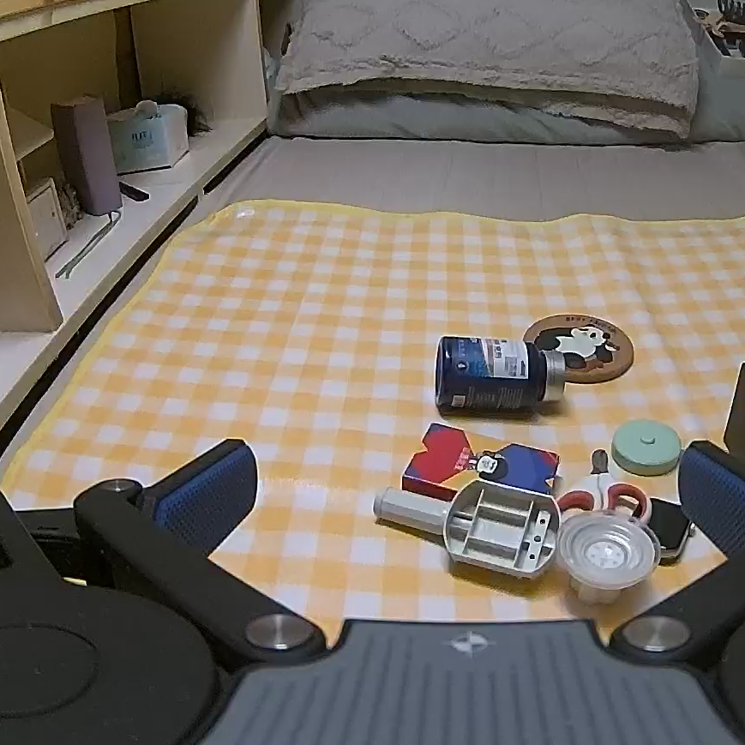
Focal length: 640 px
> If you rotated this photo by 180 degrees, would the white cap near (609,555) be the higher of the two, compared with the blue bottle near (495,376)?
yes
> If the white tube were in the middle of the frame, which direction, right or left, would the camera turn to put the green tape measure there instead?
right
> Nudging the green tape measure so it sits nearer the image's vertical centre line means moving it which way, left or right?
left
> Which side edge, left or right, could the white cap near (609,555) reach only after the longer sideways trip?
left
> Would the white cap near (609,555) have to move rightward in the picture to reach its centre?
no
